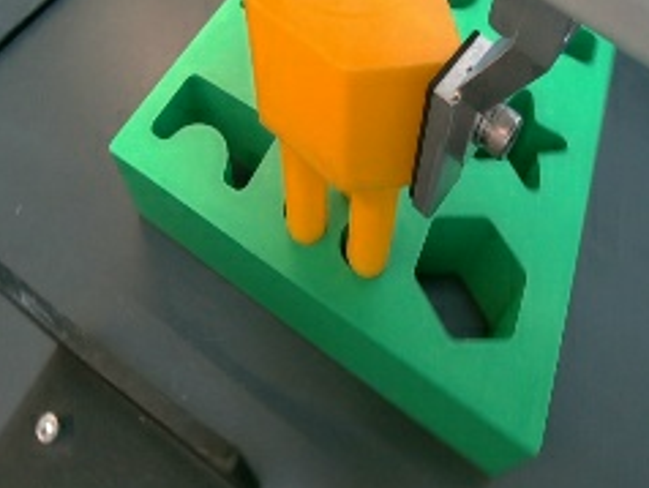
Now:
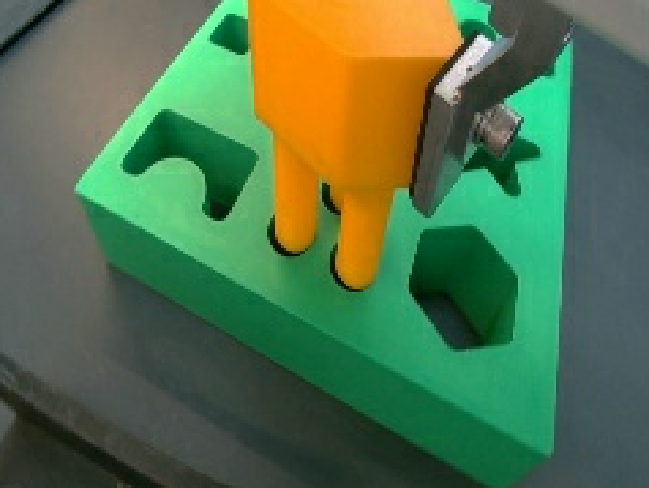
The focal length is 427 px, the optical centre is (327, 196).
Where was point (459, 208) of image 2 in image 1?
[473, 199]
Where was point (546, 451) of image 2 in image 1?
[535, 446]
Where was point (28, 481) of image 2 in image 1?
[66, 404]
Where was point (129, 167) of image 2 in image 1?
[158, 131]
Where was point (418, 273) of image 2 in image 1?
[429, 256]
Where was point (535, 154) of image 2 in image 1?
[561, 145]
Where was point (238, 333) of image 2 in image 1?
[254, 295]
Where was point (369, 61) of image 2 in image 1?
[364, 76]
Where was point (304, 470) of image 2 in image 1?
[307, 428]
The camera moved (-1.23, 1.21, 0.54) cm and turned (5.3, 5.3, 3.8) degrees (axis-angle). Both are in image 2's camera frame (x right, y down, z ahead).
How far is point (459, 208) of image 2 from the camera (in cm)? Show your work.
In image 1: (473, 199)
Lens distortion: small
Corrected for the turn = (473, 199) rotated by (-5.3, -5.3, -3.8) degrees = (432, 230)
Shift in x = 432 − 459 = -27 px
Pixels from centre = 432 − 327 = 105 px
Depth = (focal length × move right − pixels from centre × move ahead) / shift = (427 × (-1.23) − 105 × 0.54) / (-27) = (-525.21 − 56.7) / (-27) = -581.91 / (-27) = 21.6 cm
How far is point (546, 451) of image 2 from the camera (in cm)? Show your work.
In image 1: (535, 446)
Lens distortion: small, but non-square pixels can throw off triangulation
Depth by eye ≈ 16.5 cm
